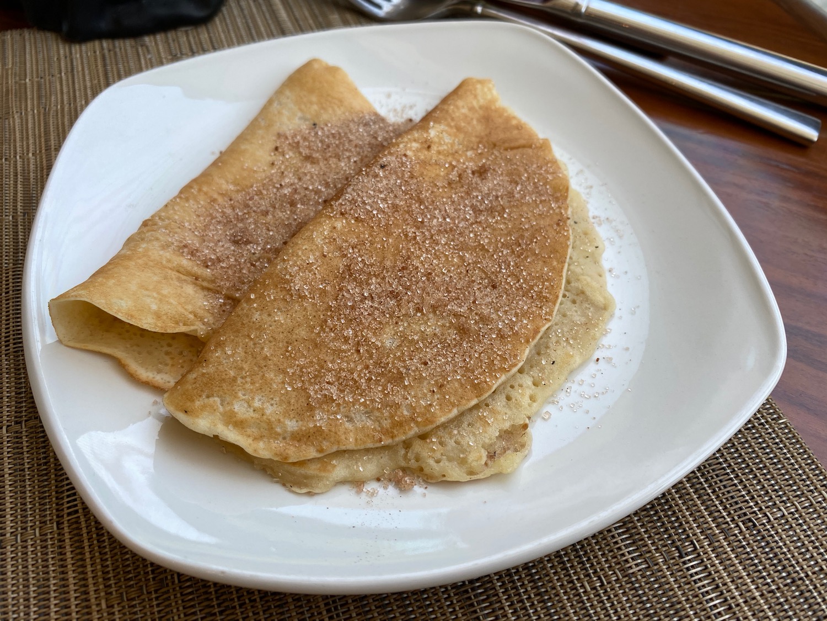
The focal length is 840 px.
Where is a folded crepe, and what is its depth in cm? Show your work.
Pixel: (395, 294)
Edge pixels: (226, 440), (551, 152)
Size in pixels = sqrt((551 - 226)**2 + (440 - 152)**2) = 434 px
True size ~ 15.2 cm
Distance = focal length * true size / size in pixels = 840 * 15.2 / 434 = 29.4 cm
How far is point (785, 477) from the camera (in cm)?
29.1
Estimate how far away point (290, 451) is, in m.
0.269
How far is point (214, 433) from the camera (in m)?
0.268
